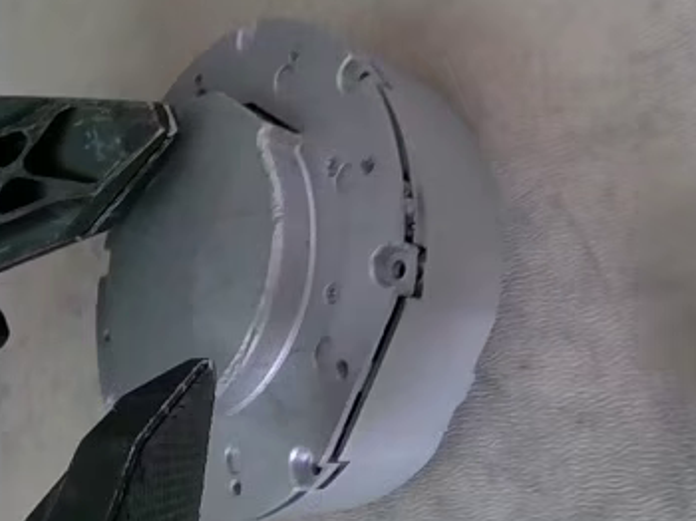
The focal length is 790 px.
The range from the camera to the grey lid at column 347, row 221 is 118 mm.
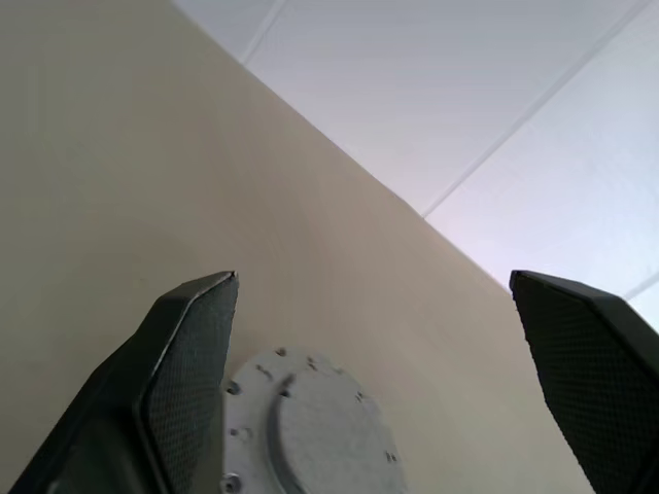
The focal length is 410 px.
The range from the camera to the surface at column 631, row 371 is 63 mm.
